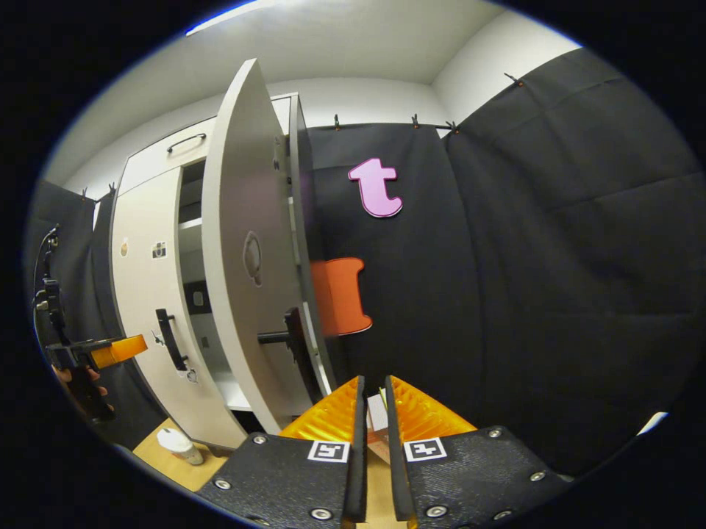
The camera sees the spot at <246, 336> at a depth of 0.153 metres.
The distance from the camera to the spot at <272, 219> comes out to 0.297 metres.
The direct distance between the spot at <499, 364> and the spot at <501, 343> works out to 0.117 metres.
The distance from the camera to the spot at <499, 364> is 0.791 metres.
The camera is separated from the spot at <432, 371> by 0.896 metres.
